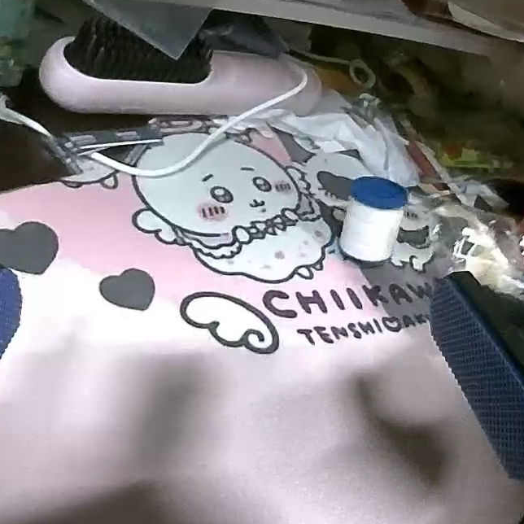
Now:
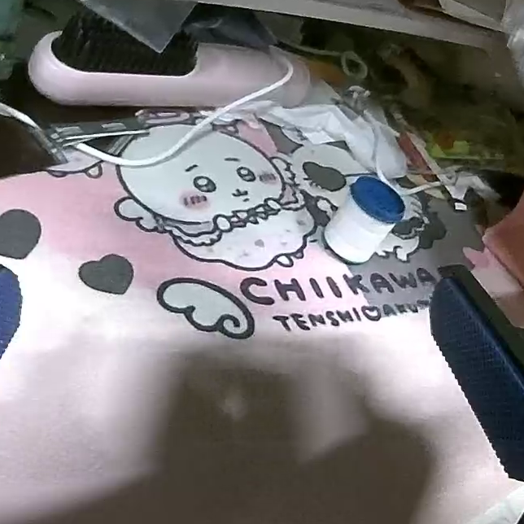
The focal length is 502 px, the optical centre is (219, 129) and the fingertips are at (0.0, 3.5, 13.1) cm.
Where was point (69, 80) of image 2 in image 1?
[82, 87]
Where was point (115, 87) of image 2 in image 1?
[127, 94]
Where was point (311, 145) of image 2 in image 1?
[323, 154]
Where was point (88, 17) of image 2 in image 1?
[101, 22]
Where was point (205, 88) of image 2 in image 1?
[218, 96]
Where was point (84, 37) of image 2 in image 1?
[98, 43]
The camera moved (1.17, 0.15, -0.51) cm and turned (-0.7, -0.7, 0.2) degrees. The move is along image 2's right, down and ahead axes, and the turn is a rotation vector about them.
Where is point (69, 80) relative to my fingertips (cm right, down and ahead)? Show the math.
Same point in image 1: (82, 87)
Lens distortion: too large to triangulate
Estimated depth ≈ 24.9 cm
Right of the camera ≈ -7.7 cm
Down from the camera ≈ -2.5 cm
Offset = (right, down, depth) - fingertips = (-7.7, -2.5, 24.9) - (0.0, 3.5, 13.1) = (-7.7, -6.0, 11.8) cm
If I closed now, would that point be between the fingertips? no
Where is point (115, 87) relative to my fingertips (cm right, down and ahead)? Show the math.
Same point in image 1: (127, 94)
Lens distortion: too large to triangulate
Estimated depth ≈ 26.2 cm
Right of the camera = (x - centre x) × depth / focal length = (115 - 219) × 26.2 / 502 = -5.4 cm
Down from the camera = (y - centre y) × depth / focal length = (87 - 129) × 26.2 / 502 = -2.2 cm
Offset = (right, down, depth) - fingertips = (-5.4, -2.2, 26.2) - (0.0, 3.5, 13.1) = (-5.4, -5.7, 13.1) cm
If I closed now, would that point be between the fingertips? no
